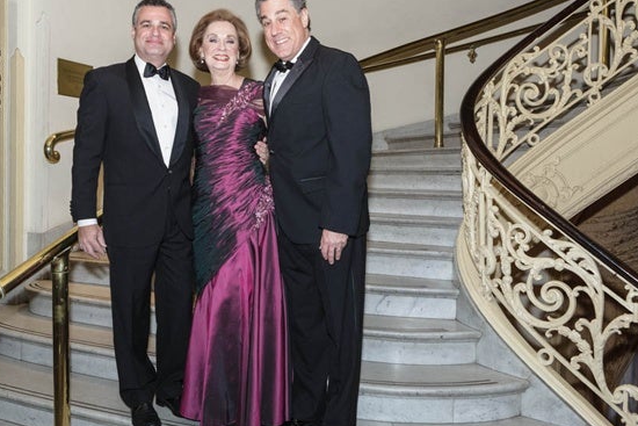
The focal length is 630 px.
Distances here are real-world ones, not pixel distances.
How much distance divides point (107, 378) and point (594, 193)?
2715 millimetres

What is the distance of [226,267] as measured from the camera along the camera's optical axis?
2.32 m

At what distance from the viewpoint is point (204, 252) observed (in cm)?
236

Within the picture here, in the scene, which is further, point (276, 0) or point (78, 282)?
point (78, 282)

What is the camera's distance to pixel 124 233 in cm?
226

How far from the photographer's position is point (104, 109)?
2244 mm

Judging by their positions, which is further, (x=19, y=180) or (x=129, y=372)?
(x=19, y=180)

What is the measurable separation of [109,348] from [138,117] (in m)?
1.23

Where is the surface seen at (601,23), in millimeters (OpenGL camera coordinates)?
(1580, 1058, -3570)

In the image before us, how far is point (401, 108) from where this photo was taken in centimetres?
551

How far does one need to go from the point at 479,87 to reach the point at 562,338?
2.13m

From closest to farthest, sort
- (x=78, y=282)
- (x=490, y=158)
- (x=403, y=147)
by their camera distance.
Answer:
(x=490, y=158) < (x=78, y=282) < (x=403, y=147)

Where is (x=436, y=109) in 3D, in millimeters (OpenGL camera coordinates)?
(857, 752, -4633)

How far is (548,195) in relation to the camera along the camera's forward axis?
357 cm

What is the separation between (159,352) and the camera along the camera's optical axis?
243 centimetres

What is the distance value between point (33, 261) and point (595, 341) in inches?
83.7

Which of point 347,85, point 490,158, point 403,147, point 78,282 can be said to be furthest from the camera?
point 403,147

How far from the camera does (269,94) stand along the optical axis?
7.40 feet

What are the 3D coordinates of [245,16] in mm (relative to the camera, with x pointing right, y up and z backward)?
(-580, 1544, -4972)

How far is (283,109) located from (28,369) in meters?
1.92

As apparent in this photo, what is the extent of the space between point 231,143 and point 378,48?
3.43m

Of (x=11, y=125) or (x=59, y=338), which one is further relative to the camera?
(x=11, y=125)

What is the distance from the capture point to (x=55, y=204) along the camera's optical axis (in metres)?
3.99
